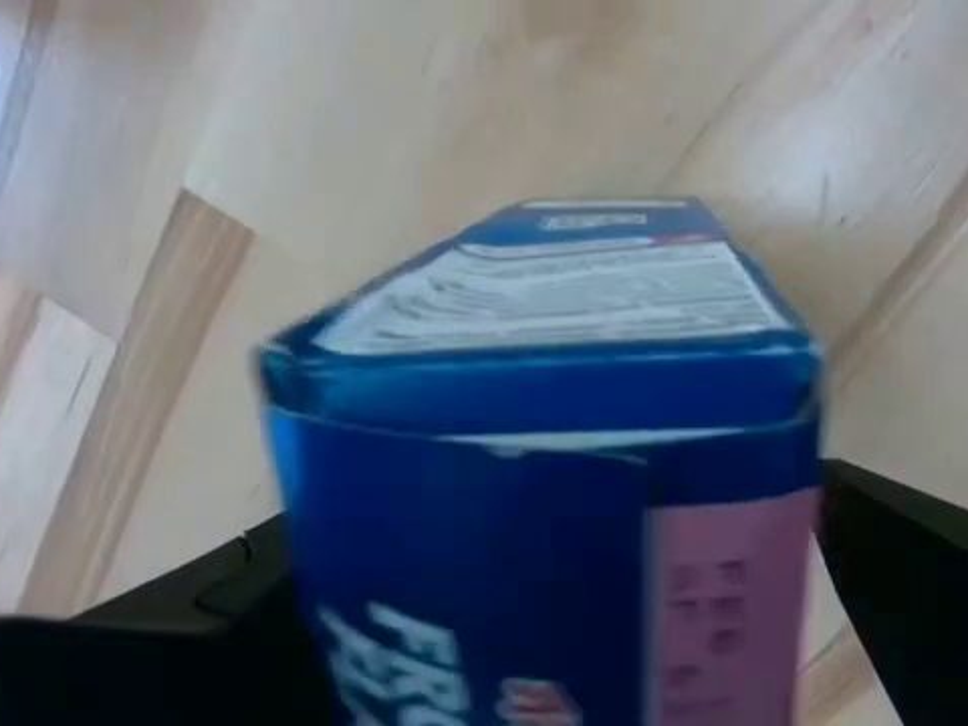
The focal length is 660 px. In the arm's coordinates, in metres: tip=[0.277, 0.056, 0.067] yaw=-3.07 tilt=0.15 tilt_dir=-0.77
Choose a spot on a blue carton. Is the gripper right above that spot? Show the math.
Blue carton: at (551, 464)
Spot straight below the gripper: (616, 483)
Offset right in the image: about -0.004 m
Offset up in the image: about 0.024 m
Image right, in the arm's axes = (cos(yaw), sin(yaw)) = (cos(-3.07), sin(-3.07)) = (-0.997, -0.072)
Image up, in the arm's axes = (-sin(yaw), cos(yaw)) = (0.072, -0.997)
Move = offset right * image right + offset up * image up = -0.004 * (-0.997, -0.072) + 0.024 * (0.072, -0.997) = (0.006, -0.024) m
New position = tip + move = (0.277, 0.056) + (0.006, -0.024) = (0.283, 0.032) m
Distance to move = sqrt(0.006^2 + (-0.024)^2) = 0.025 m
Lined up (within 0.02 m)? 0.025 >= 0.02, so no
